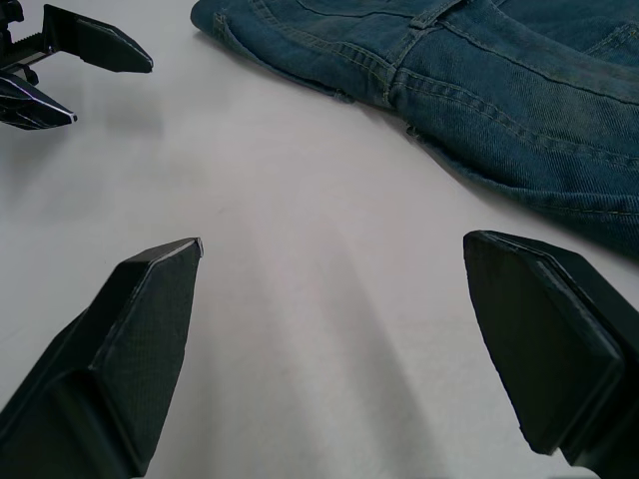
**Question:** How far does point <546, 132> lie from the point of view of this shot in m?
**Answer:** ~0.234 m

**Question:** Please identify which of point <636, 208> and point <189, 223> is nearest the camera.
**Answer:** point <636, 208>

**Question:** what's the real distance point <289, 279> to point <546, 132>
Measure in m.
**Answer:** ~0.178 m

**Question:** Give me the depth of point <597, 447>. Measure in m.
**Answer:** ~0.061 m

